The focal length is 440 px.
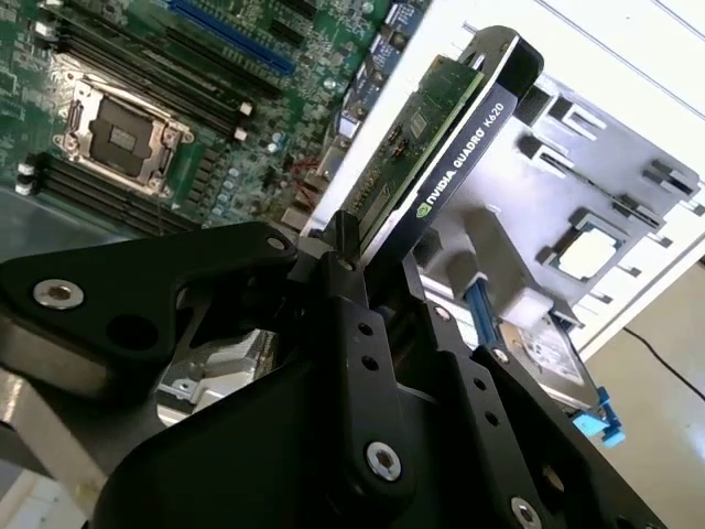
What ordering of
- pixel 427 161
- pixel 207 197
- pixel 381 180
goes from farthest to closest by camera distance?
1. pixel 207 197
2. pixel 381 180
3. pixel 427 161

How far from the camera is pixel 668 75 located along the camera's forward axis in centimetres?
34.6

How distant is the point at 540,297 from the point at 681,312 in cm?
161.0

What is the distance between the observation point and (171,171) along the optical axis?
370 millimetres

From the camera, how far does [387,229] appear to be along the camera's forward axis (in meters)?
0.128

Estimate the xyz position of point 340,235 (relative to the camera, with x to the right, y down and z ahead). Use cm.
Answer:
(-0.3, -0.9, 13.4)

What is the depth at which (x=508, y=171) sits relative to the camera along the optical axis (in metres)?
0.383

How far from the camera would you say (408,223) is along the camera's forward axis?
0.418ft

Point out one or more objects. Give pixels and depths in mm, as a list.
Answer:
- fixture (639, 198): 392 mm
- gpu (442, 144): 118 mm

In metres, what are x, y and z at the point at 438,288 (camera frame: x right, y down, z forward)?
(0.091, 0.025, 0.451)

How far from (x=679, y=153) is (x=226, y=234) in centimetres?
42.9

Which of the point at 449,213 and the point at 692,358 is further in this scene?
the point at 692,358

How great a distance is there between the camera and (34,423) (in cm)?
6.2

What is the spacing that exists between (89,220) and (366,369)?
40.0cm

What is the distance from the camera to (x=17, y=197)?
0.374 metres

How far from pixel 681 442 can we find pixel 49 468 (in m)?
2.446

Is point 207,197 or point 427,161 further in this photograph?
point 207,197

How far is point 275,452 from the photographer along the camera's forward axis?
6.5 cm
